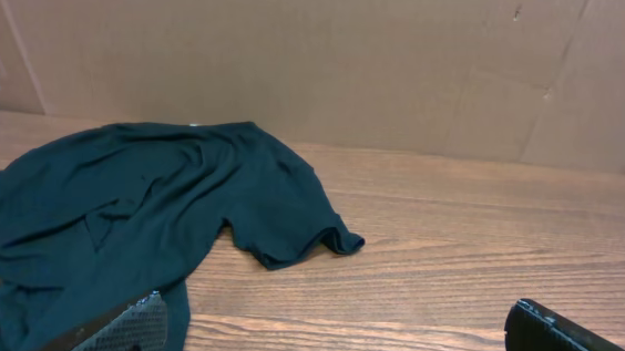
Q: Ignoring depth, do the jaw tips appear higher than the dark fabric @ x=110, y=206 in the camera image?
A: No.
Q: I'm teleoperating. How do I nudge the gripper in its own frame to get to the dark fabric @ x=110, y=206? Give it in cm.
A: 23.8 centimetres left / 11.1 centimetres down / 25.2 centimetres forward.
